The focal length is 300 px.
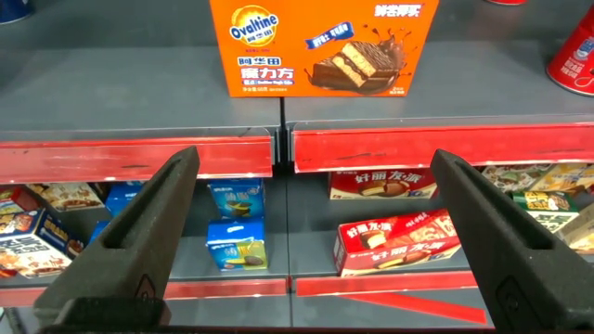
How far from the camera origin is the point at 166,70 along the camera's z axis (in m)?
0.33

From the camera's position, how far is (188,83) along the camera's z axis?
314 millimetres

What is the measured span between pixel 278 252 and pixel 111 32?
0.47 m

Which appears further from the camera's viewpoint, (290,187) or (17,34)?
(290,187)

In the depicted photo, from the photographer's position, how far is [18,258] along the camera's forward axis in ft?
1.75

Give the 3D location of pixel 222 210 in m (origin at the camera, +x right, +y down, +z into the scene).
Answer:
(-0.150, 0.088, 0.610)

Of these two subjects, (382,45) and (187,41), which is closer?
(382,45)

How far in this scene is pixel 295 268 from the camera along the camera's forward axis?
23.90 inches

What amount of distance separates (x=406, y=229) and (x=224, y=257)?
0.33 m

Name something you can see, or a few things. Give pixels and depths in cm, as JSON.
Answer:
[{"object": "red edge strip", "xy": [371, 147], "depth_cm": 28.7}]

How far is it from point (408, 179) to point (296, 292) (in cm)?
33.2

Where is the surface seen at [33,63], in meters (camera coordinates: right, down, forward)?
(-0.286, -0.112, 0.327)

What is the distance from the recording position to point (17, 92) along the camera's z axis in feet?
0.99

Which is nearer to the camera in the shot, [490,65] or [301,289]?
[490,65]

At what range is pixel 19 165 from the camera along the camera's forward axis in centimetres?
28.1

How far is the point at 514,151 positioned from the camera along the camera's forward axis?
295 mm

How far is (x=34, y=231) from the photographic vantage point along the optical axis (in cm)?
49.2

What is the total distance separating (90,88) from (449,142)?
36.2 cm
